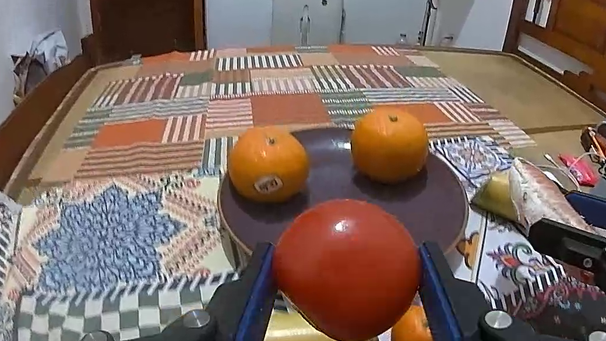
<question>Scanning this image right to left, as in Arabic, would you reach the dark round plate at [430, 203] after or before the centre?
A. before
B. after</question>
<answer>A. before</answer>
<question>Turn this picture through a full turn: is the dark round plate at [430, 203] then on the right or left of it?
A. left
B. right</question>
<answer>B. right</answer>
